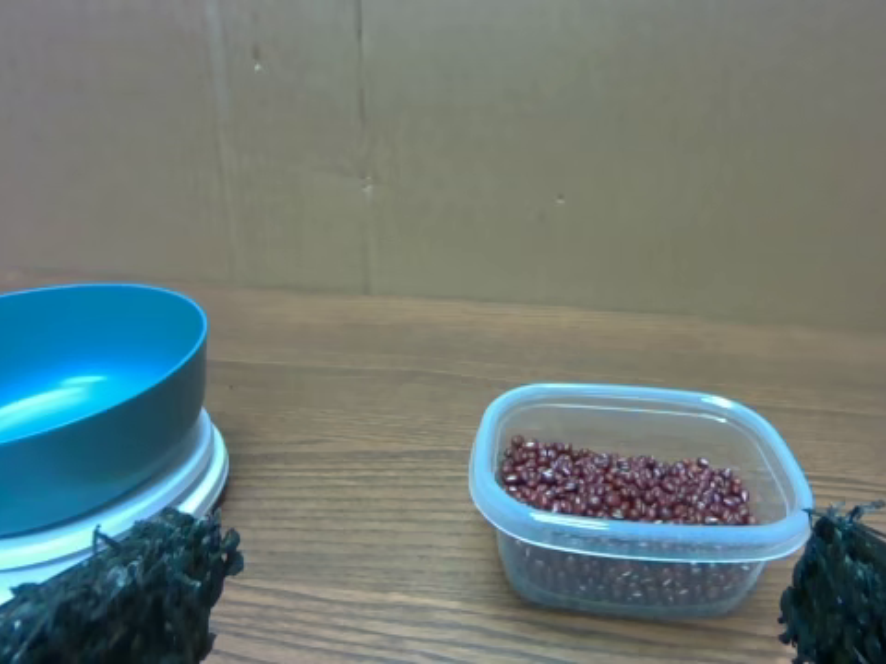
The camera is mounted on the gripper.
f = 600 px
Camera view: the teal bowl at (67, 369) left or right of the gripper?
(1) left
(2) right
(1)
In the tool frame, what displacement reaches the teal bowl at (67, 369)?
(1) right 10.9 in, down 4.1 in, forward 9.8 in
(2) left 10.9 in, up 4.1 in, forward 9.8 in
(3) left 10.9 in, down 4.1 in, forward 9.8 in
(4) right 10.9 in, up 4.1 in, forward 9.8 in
(3)
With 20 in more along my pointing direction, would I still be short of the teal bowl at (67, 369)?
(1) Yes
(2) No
(2)
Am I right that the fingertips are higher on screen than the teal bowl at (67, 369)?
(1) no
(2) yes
(1)
